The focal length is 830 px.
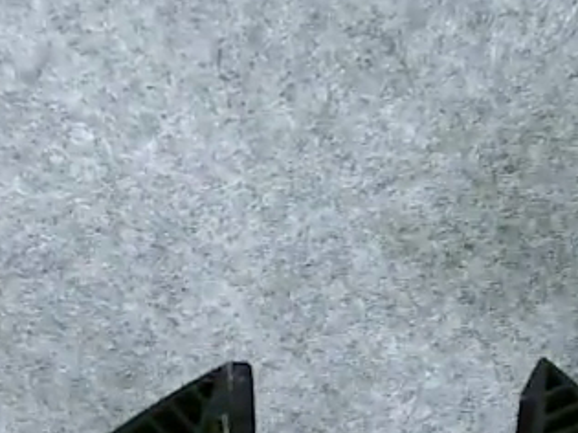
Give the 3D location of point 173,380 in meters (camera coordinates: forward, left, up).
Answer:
(0.226, 0.032, -0.045)

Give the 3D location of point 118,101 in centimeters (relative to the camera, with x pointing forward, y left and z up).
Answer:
(19.3, 3.9, 2.6)

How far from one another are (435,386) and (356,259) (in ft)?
0.150

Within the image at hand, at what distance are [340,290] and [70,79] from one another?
0.084 metres

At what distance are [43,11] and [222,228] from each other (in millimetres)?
64

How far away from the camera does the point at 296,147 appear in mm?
198

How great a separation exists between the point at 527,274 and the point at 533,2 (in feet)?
0.223

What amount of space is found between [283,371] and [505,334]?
60 millimetres

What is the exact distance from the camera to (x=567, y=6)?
0.186m

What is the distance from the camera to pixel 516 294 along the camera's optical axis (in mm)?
216

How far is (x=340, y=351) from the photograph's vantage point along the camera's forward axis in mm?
222

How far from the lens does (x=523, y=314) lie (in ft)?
0.717

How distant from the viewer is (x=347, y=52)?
0.189 meters

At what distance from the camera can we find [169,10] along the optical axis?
0.605 ft

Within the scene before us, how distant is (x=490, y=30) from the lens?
0.615 feet

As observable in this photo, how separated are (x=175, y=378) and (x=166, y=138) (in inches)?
2.71

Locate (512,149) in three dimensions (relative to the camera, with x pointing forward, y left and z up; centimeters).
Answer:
(19.9, -5.3, 1.6)

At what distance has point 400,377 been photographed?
0.226m
